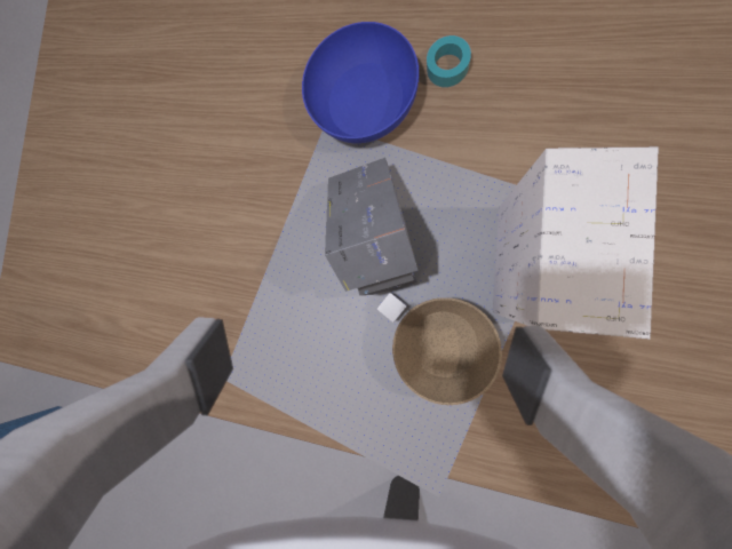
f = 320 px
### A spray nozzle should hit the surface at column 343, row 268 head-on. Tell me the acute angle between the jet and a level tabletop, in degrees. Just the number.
42

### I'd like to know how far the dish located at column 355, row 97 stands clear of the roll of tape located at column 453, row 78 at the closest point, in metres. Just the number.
0.017

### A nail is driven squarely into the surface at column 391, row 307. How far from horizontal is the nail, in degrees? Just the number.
90

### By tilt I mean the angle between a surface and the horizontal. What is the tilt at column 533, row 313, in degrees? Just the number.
88

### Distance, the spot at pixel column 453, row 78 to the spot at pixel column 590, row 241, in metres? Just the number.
0.273

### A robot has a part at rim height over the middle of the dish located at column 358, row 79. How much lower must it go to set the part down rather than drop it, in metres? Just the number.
0.040

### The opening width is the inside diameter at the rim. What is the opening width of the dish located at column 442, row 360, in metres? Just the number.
0.106

